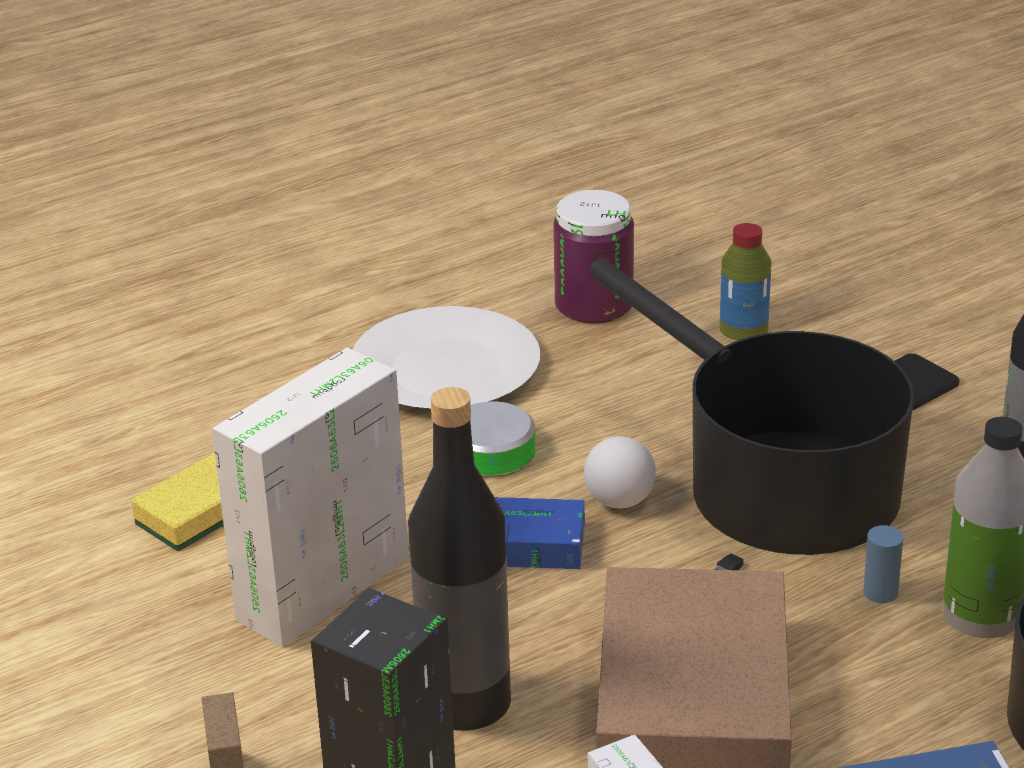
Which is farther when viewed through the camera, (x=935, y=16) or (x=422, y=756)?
(x=935, y=16)

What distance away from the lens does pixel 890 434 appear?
1895mm

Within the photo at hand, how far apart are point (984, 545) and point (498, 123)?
42.81 inches

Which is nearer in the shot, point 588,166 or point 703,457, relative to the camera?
point 703,457

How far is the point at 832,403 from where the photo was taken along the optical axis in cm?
206.6

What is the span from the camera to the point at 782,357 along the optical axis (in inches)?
80.70

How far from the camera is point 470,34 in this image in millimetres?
2907

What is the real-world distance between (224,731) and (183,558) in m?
0.320

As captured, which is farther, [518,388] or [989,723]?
[518,388]

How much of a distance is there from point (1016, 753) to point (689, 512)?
406 mm

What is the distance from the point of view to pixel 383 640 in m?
1.521

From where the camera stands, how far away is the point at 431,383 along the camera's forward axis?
2181 millimetres

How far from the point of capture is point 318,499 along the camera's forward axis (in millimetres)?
1814

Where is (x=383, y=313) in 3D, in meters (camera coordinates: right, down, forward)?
(-0.138, -0.076, 2.306)

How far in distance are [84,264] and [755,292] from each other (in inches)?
29.83

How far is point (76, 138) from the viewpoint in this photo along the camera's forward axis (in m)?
2.675

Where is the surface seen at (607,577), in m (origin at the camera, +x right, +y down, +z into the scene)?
(0.081, 0.164, 1.825)
